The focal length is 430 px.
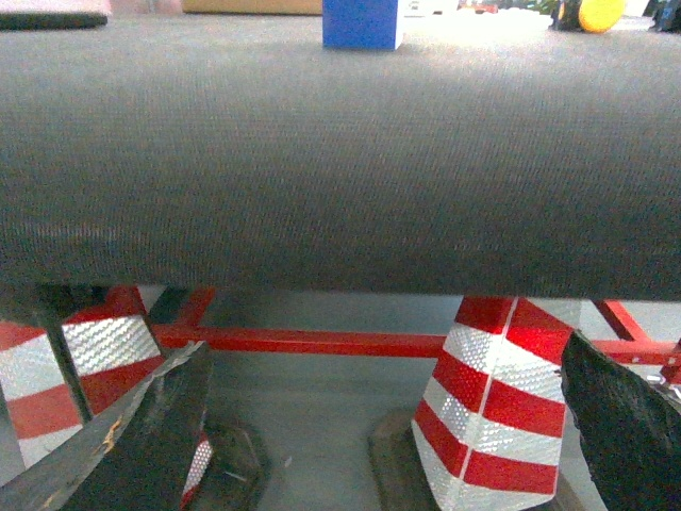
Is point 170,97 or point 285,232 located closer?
point 285,232

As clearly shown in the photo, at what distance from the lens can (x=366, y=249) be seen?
0.507 feet

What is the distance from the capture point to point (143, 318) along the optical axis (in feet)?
1.834

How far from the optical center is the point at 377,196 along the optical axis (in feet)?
0.498

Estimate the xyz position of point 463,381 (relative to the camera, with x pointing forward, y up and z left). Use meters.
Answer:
(0.626, -0.167, -0.164)

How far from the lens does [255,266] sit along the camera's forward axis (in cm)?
15.9

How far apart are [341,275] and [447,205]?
46mm

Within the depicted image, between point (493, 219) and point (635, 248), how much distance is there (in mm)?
51

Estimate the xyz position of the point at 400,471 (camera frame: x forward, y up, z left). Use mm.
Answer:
(816, -387, -95)

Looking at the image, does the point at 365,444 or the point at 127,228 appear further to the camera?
the point at 365,444

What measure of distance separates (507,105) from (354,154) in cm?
7.1

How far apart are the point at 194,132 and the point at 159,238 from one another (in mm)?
44

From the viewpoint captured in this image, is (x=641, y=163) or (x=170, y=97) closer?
(x=641, y=163)

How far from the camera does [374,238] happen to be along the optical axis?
0.503ft

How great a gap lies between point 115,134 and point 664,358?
110.1 centimetres

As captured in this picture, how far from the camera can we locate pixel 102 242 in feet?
0.506

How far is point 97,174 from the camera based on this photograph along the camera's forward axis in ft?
0.511

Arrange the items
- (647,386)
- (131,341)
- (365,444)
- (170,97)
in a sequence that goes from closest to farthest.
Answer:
(647,386) < (170,97) < (131,341) < (365,444)

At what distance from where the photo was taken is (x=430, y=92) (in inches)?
7.43

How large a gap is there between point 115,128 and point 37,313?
36.7 cm

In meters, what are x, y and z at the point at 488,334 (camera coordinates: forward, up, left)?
(0.565, -0.089, -0.182)

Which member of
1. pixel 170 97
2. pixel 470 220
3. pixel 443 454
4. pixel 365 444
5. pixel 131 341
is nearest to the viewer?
pixel 470 220

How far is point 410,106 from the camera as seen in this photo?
17.7 centimetres
